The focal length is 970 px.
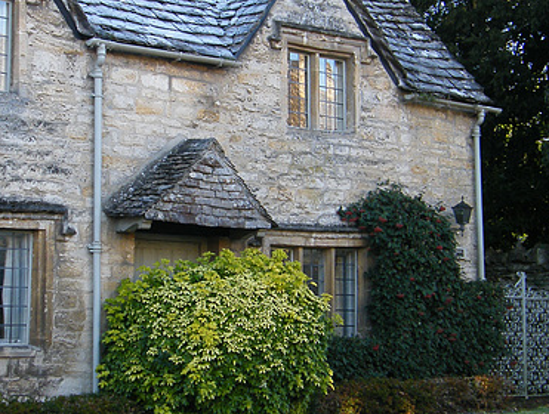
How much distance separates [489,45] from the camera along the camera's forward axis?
20.5 metres

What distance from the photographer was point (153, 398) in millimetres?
11515

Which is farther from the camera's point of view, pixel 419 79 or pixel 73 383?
pixel 419 79

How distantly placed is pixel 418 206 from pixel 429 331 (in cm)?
202

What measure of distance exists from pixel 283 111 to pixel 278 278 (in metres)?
3.78

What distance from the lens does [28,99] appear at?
1233cm

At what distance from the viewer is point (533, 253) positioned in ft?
63.1

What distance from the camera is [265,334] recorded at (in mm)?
11437

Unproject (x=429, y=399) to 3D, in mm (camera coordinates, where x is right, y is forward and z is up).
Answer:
(2248, 14436, -2806)

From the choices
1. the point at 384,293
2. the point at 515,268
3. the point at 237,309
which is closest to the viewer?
the point at 237,309

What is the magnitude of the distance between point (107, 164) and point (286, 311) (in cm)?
327

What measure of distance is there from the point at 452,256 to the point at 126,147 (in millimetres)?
5886

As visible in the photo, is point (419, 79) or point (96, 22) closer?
point (96, 22)

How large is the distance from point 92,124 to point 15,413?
4075 millimetres

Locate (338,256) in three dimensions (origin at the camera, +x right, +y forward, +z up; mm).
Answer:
(1013, 15727, -793)

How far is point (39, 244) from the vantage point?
12.2 m

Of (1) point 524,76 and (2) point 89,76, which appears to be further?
(1) point 524,76

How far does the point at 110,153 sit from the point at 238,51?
2651mm

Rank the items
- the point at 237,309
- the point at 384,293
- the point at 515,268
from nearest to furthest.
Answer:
the point at 237,309 < the point at 384,293 < the point at 515,268

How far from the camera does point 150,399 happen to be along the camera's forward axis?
38.1 ft

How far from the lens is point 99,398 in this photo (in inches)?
454

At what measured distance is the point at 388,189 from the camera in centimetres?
1605

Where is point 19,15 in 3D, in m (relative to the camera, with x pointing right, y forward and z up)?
(-3.33, 12.43, 2.51)
